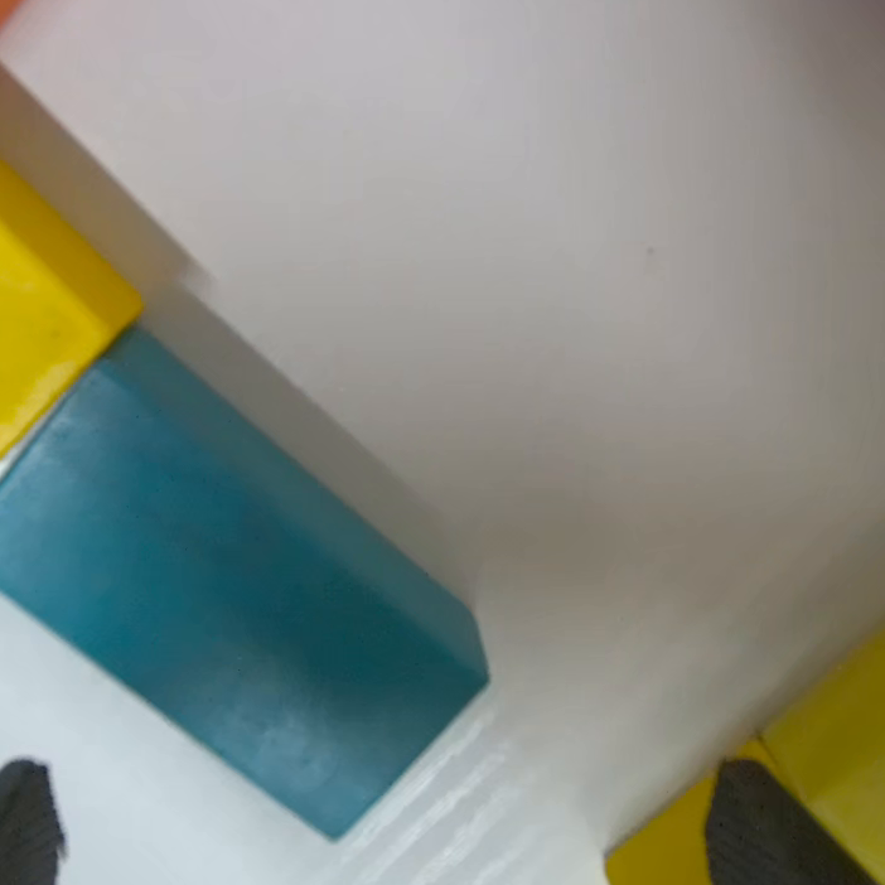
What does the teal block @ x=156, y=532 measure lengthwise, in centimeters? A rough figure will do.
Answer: about 6 cm
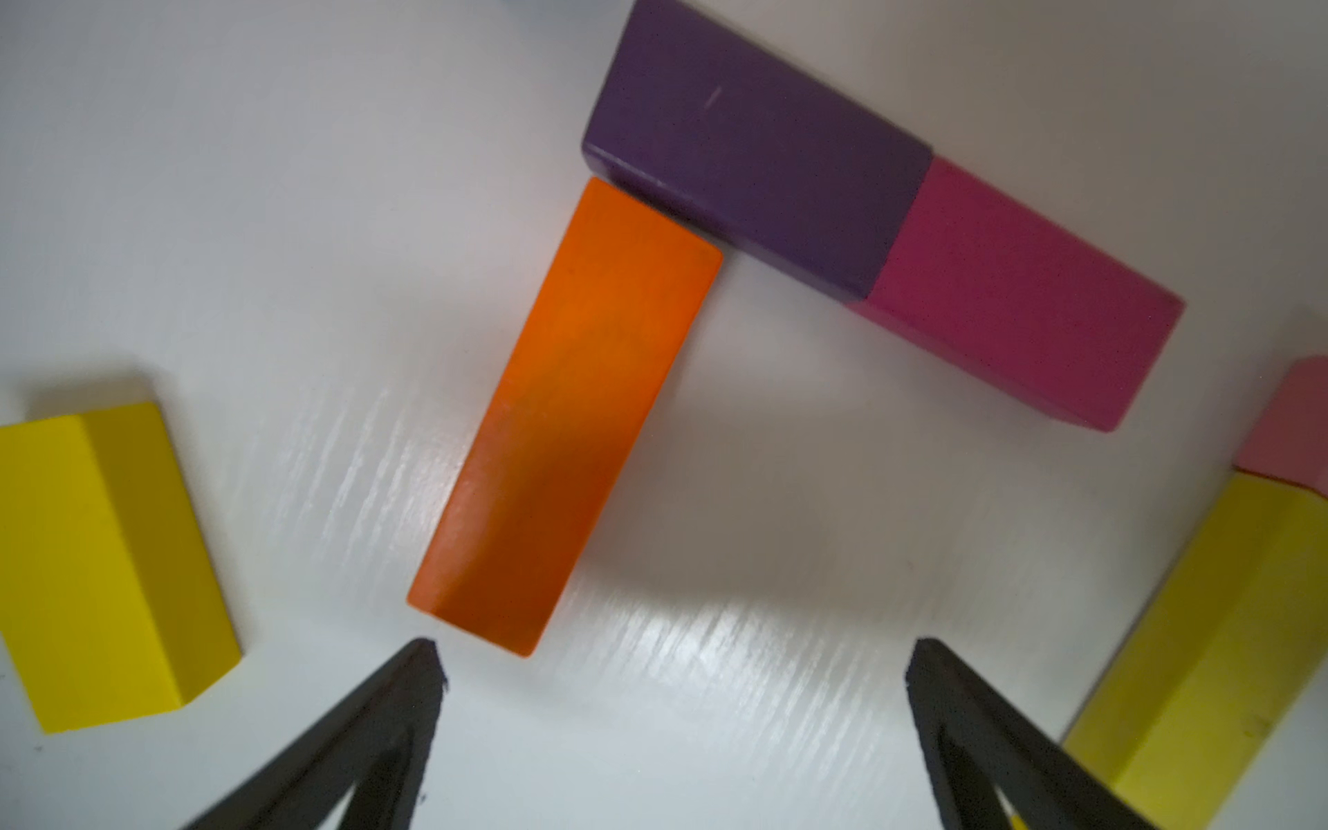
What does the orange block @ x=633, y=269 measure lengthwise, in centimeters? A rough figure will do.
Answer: about 9 cm
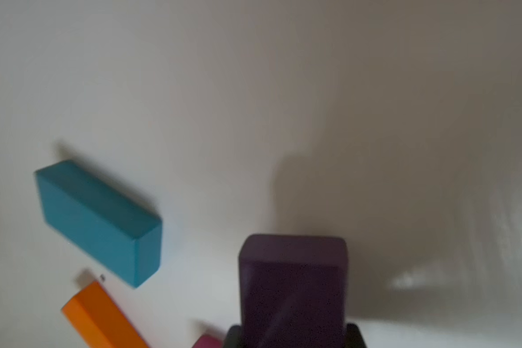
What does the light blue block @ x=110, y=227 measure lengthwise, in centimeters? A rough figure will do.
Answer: about 6 cm
